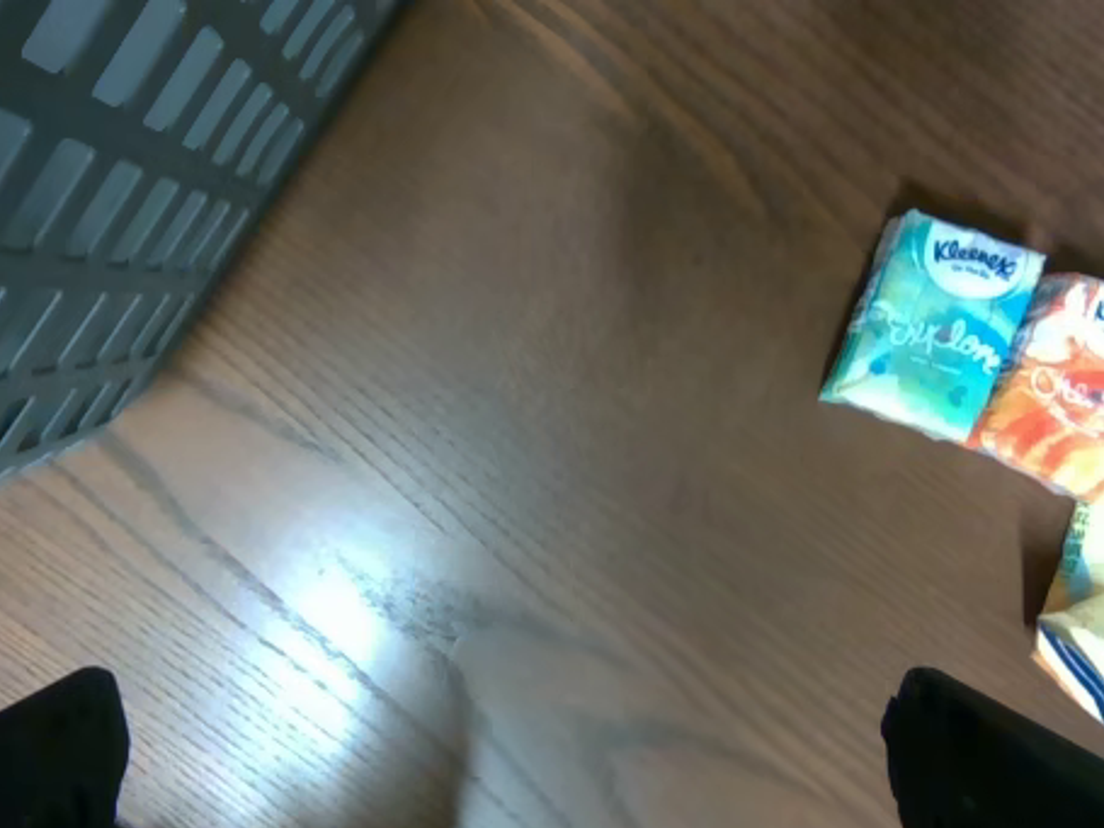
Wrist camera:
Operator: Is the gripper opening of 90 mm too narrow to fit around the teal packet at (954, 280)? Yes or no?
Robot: no
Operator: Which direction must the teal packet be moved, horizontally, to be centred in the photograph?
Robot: left
